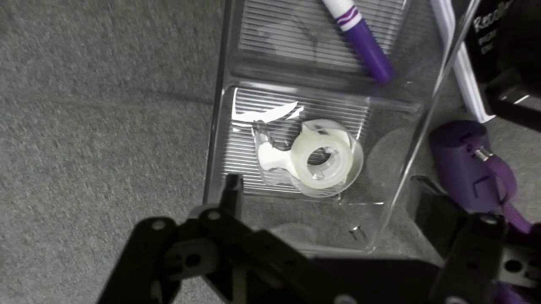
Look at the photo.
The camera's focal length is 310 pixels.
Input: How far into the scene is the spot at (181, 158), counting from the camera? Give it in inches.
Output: The camera is 9.9 in from the spot at (181, 158).
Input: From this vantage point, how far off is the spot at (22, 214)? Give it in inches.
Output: It's 9.9 in away.
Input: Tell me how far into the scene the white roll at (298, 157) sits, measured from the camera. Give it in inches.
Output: The camera is 9.9 in from the white roll at (298, 157).
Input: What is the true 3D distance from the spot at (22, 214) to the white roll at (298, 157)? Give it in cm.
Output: Approximately 22.8 cm.
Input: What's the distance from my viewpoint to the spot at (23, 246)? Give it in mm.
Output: The spot at (23, 246) sits about 264 mm away.
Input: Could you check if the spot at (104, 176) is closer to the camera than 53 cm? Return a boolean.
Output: True
